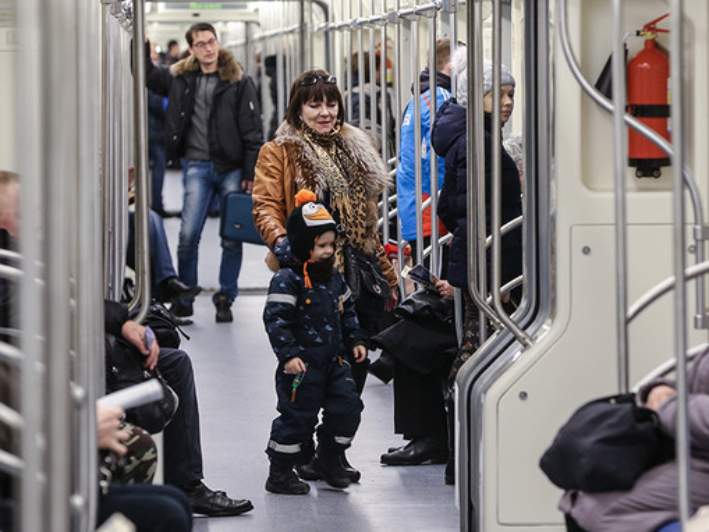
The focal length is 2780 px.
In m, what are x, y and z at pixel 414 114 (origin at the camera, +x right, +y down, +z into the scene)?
(0.29, -0.72, 13.31)

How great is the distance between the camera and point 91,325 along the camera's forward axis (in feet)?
19.0

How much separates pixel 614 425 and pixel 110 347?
2.24 meters

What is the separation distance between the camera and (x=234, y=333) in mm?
17943

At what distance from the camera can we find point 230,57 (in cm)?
1897

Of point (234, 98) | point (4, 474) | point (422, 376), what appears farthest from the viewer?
point (234, 98)

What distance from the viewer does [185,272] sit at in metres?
19.0

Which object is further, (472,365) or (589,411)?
(472,365)

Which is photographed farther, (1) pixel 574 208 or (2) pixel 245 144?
(2) pixel 245 144

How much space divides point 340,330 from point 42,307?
625cm

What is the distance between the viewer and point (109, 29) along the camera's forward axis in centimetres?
1072

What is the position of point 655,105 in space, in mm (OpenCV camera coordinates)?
(964, -516, 8889)

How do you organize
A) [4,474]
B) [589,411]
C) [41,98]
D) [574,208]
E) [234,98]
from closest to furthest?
[41,98] → [4,474] → [589,411] → [574,208] → [234,98]

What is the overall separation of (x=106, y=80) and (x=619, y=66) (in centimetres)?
415

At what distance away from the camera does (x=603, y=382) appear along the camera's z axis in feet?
29.6

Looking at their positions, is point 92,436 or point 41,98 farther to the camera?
point 92,436

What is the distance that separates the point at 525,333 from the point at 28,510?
198 inches

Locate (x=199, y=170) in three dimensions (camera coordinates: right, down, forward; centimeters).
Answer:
(-108, -66, 1931)

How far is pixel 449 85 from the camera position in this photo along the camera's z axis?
1330 centimetres

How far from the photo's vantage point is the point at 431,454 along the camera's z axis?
1185cm

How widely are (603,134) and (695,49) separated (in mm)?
430

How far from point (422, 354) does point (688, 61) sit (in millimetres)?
2488

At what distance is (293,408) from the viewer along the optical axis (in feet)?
34.8
